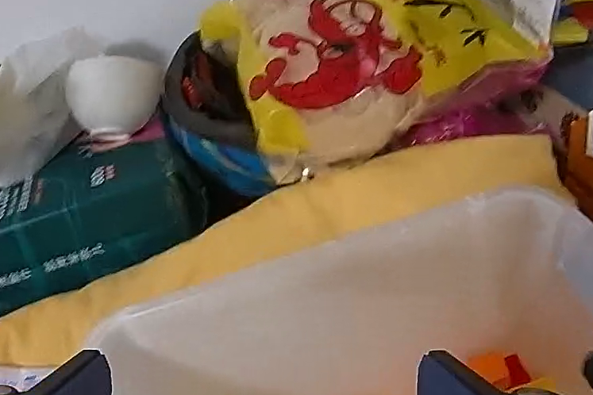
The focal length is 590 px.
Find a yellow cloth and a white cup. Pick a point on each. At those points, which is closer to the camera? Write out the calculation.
Yellow cloth: at (344, 187), depth ≈ 45.7 cm
White cup: at (113, 96), depth ≈ 52.0 cm
Depths: 45.7 < 52.0
Closer to the camera: yellow cloth
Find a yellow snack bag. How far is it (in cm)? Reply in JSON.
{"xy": [367, 60], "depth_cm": 42.0}
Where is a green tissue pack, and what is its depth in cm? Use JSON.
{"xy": [58, 235], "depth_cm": 49.4}
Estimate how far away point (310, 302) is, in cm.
30.9
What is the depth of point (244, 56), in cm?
46.1
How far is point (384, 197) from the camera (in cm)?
43.9
